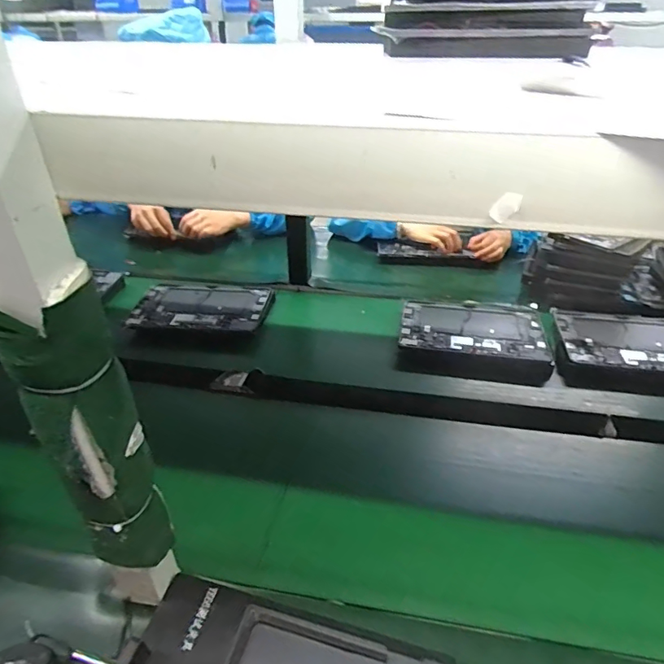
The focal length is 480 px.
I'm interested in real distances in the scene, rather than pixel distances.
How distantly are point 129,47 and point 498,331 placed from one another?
708 mm

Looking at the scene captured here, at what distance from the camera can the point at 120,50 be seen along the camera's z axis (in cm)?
41.6

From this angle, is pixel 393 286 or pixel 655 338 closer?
pixel 655 338

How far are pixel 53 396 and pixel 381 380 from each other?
61.2cm

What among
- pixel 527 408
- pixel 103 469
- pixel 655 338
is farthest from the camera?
pixel 655 338

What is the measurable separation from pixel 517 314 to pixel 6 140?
0.866 meters

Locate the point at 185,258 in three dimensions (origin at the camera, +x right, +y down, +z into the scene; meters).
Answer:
(-0.383, -0.192, 1.265)

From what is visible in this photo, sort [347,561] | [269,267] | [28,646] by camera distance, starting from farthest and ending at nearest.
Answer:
[269,267], [347,561], [28,646]

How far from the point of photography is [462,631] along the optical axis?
46.7 centimetres

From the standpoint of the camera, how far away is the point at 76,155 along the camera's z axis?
0.280 metres

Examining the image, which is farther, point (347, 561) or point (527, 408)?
point (527, 408)

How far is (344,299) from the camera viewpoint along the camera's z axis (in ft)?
3.335

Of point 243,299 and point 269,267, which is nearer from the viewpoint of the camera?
point 243,299

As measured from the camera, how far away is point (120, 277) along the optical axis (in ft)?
3.435

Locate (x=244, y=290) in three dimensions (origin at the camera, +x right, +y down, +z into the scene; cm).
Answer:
(-18.1, -8.5, 100.3)

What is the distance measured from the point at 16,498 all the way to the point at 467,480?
0.606m

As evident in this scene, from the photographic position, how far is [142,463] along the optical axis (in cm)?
39.5

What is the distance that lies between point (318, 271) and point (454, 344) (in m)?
0.635

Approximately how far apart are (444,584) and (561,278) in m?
0.653

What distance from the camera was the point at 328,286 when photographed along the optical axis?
3.430ft

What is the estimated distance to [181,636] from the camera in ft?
1.506

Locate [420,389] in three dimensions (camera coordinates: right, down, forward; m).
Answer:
(0.155, 0.101, 0.853)

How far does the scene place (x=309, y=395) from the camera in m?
0.763
